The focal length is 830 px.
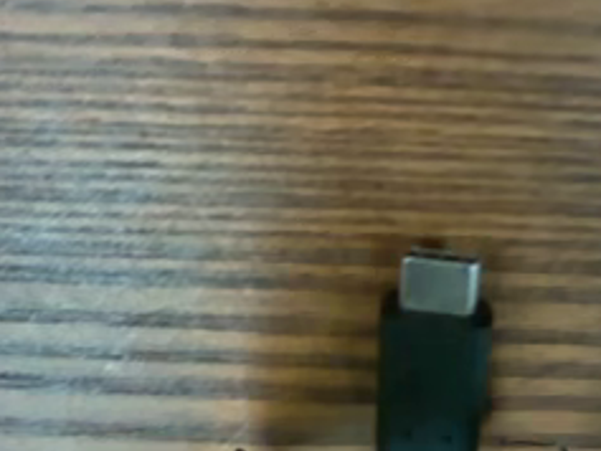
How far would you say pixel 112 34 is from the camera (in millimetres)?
81

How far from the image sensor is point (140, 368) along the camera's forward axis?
101 millimetres

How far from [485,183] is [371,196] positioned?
1.2 cm

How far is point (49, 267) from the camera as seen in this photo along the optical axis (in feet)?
0.310

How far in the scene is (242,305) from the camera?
9.5cm

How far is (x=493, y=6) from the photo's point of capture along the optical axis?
0.248 ft

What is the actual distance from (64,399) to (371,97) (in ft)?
0.176

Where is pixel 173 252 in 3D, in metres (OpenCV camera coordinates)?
(-0.013, 0.003, 0.092)

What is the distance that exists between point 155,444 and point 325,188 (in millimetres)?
42

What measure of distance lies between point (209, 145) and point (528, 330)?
1.64 inches

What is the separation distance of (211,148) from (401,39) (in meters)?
0.022

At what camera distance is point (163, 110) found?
84 millimetres

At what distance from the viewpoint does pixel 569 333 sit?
93 mm

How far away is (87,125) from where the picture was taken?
0.282 ft

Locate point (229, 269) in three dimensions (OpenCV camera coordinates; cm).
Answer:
(-0.7, 0.5, 9.3)

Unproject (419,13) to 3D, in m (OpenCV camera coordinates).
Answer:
(0.011, -0.020, 0.077)

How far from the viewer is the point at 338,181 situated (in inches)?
3.39

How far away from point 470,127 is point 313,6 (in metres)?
0.020
